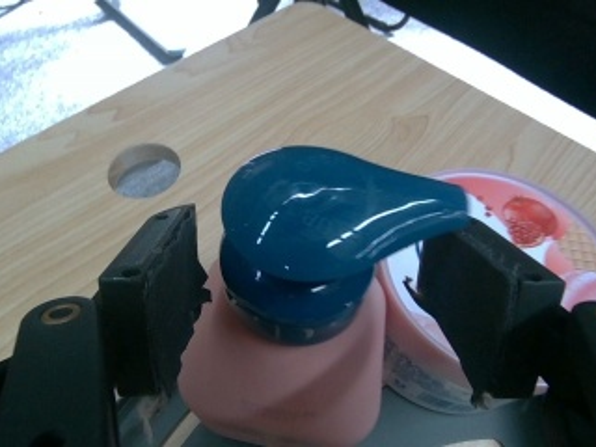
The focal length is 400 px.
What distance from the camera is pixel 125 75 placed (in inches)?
48.67

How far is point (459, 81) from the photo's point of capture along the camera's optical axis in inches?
13.57

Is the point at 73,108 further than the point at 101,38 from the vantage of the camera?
No

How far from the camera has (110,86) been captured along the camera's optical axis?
120.5cm

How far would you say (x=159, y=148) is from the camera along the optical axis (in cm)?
28.6

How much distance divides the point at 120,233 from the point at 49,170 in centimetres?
8.0

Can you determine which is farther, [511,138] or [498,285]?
[511,138]

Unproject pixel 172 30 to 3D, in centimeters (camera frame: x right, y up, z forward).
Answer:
(-43.3, 66.4, 135.4)

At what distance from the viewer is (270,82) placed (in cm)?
33.0

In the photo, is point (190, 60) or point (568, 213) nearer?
point (568, 213)

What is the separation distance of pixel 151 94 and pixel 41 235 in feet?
0.47

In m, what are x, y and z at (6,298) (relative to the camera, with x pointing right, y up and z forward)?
(-0.164, -0.042, 0.215)

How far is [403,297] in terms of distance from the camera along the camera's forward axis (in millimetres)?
156

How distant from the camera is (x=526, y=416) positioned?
0.657 ft

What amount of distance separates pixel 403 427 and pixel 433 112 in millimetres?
229

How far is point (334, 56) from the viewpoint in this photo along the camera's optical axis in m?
0.35

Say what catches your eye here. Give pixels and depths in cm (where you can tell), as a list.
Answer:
- pink tub (533,231): 17.4 cm
- pink pump bottle (280,373)

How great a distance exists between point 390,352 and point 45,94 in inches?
53.50
